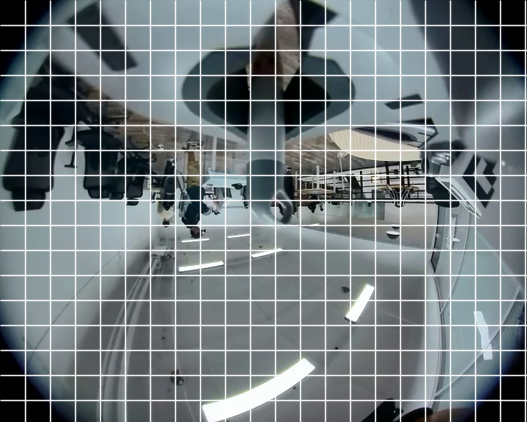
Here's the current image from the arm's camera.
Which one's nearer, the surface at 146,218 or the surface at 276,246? surface at 146,218
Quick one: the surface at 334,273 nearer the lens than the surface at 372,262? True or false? False
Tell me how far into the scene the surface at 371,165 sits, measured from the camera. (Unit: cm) 275
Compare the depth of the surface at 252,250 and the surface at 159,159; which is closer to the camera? surface at 159,159
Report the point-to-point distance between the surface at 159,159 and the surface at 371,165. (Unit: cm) 565
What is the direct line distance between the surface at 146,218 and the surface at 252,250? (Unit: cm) 459
